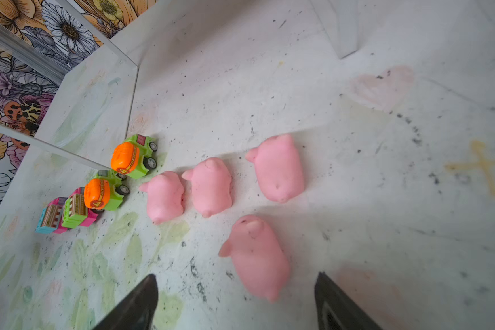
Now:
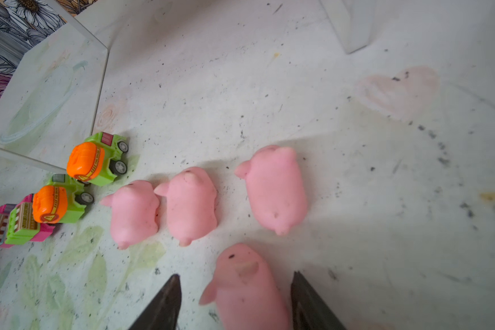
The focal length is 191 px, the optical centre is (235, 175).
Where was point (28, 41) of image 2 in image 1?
[68, 64]
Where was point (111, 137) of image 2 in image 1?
[144, 138]
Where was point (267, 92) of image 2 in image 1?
[273, 94]
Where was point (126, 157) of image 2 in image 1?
[156, 155]
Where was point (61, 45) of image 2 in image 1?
[97, 65]
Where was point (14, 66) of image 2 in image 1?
[56, 86]
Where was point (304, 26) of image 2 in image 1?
[304, 37]
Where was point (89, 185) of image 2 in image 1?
[125, 180]
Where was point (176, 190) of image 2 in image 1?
[199, 174]
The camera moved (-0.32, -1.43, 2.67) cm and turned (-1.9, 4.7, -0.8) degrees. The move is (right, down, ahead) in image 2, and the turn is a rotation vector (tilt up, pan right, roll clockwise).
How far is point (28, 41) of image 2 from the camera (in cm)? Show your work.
Same point in image 1: (68, 64)
Lens distortion: small, but non-square pixels can throw off triangulation
Depth ≈ 55.4 cm
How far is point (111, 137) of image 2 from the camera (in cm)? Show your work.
Same point in image 1: (144, 138)
Lens distortion: small
With the camera's turn undone = (144, 138) rotated by (1.9, -4.7, 0.8) degrees = (124, 128)
Disparity in x = 124 - 111 = 13 px
Pixels from centre = 124 - 235 = -111 px
Depth = (focal length × move right - pixels from centre × move ahead) / disparity = (191 × (-0.32) - (-111) × 2.67) / 13 = (-61.12 - (-296.37)) / 13 = 235.25 / 13 = 18.1 cm
